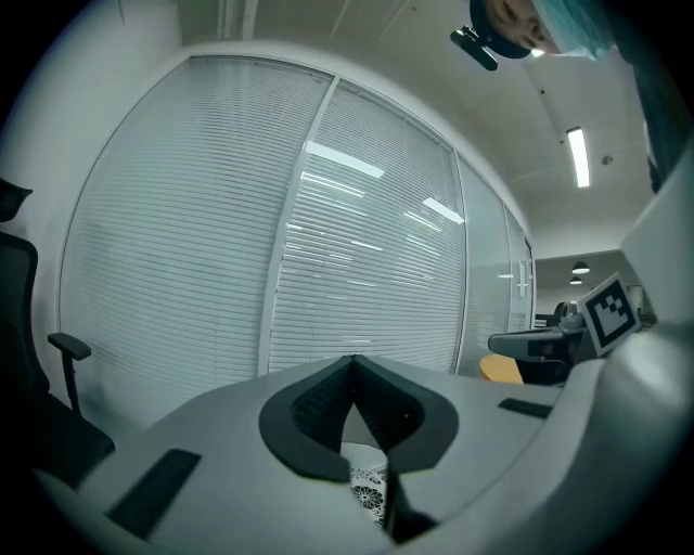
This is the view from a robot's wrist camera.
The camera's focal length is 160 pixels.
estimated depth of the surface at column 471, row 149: 117.6 centimeters
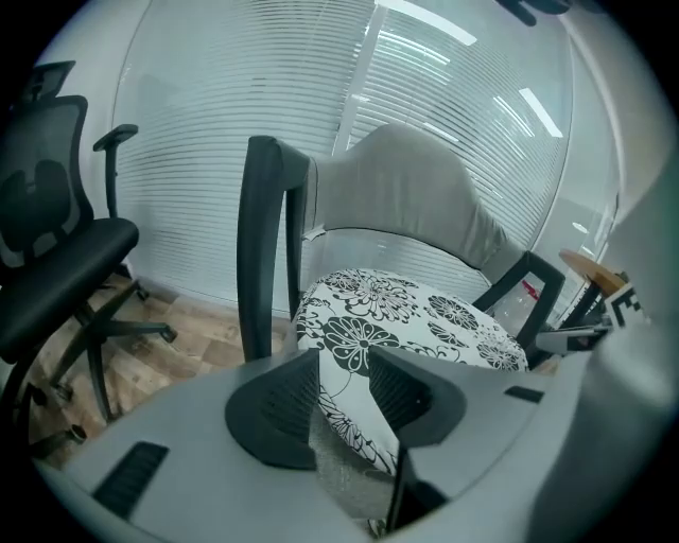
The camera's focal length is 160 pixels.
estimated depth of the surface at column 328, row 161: 20.1 centimeters
